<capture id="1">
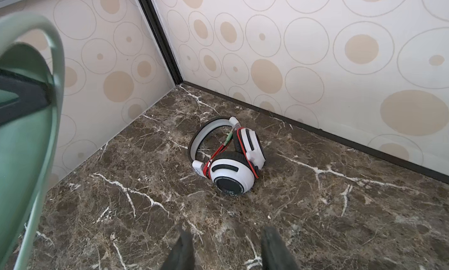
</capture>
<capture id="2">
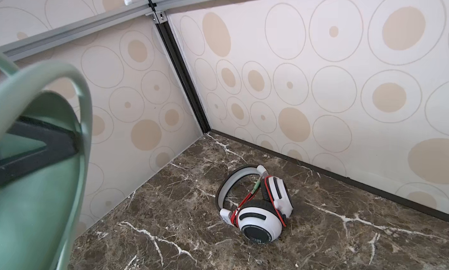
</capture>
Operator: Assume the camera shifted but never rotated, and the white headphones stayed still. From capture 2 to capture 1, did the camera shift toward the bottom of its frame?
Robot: yes
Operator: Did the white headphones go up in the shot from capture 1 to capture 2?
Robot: no
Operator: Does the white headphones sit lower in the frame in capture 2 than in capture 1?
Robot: yes
